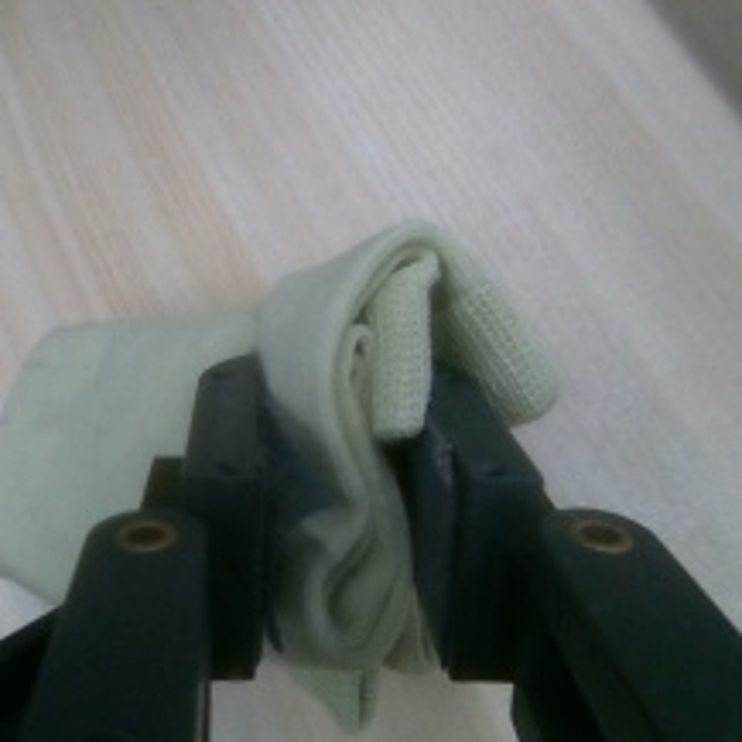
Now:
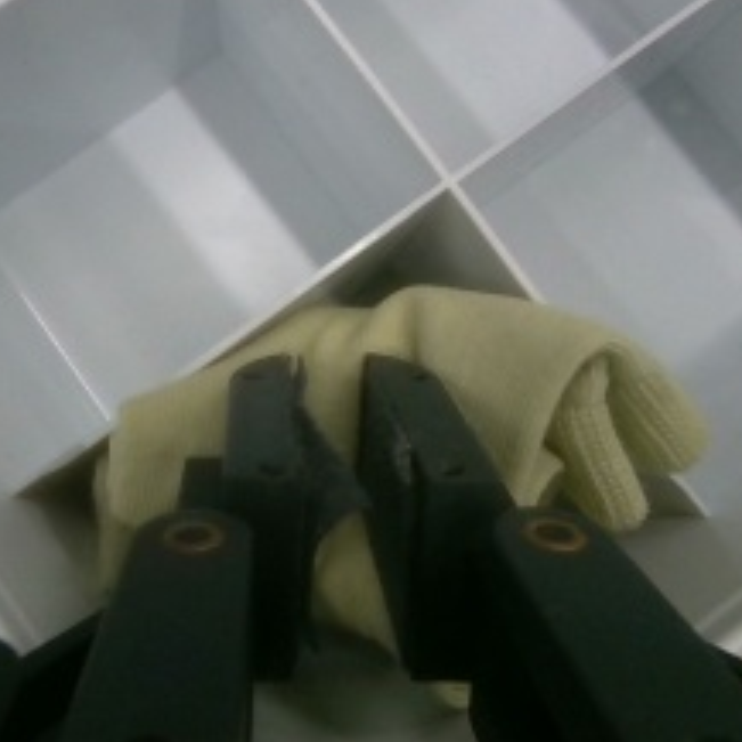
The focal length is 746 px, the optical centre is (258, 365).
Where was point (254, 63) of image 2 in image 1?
out of view
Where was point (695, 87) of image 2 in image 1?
out of view
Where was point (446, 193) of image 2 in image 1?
out of view
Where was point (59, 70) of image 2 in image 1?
out of view
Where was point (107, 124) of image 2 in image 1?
out of view
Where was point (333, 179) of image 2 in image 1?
out of view
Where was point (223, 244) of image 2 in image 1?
out of view
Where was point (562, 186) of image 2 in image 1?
out of view
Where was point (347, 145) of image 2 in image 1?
out of view
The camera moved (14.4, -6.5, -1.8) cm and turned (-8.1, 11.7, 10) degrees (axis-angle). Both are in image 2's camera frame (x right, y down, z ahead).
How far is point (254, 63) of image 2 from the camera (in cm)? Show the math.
Same point in image 1: out of view, so can't triangulate
Depth ~ 14.8 cm
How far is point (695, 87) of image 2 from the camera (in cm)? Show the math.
Same point in image 1: out of view, so can't triangulate
Depth ~ 16.0 cm
